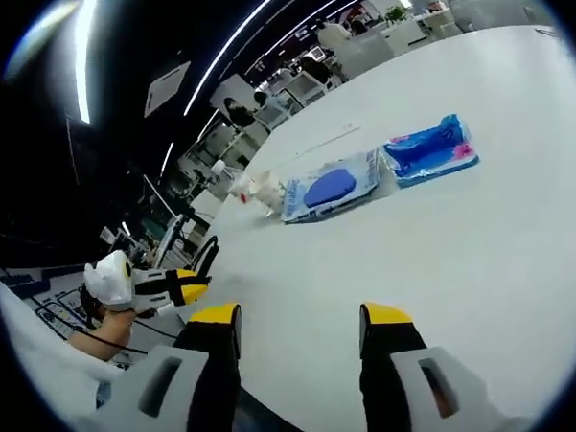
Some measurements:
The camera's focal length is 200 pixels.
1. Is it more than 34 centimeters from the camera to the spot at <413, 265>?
No
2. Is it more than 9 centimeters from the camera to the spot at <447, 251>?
Yes
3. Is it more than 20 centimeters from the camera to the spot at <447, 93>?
Yes
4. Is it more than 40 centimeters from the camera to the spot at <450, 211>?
No
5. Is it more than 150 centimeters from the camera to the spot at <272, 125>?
Yes
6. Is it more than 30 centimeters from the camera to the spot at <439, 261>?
No
